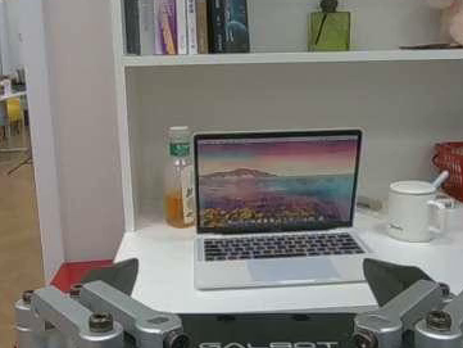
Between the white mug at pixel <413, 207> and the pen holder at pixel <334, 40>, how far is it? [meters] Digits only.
0.436
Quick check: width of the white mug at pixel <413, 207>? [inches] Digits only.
3.9
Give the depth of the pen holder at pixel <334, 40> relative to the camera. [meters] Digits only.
1.137
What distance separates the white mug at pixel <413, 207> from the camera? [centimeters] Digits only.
89.3
